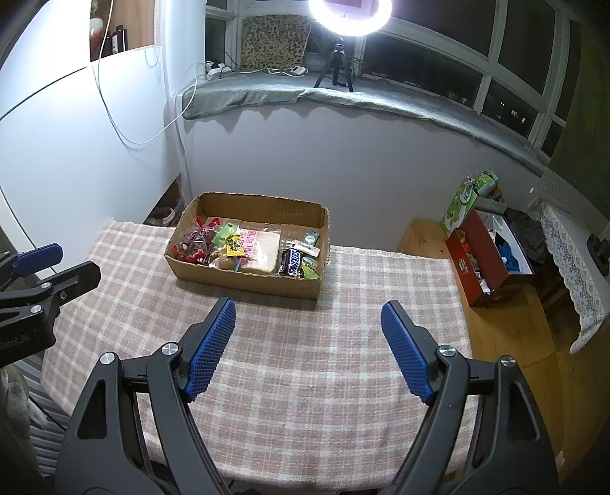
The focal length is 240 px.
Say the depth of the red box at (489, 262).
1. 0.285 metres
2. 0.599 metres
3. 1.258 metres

2

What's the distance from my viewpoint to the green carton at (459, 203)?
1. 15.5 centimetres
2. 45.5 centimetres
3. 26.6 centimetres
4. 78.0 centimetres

4

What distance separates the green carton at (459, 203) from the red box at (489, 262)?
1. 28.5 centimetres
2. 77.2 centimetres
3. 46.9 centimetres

1

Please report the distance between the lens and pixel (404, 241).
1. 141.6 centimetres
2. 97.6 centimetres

2

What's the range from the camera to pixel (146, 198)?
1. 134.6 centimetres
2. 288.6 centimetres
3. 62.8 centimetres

3

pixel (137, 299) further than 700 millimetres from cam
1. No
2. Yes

1

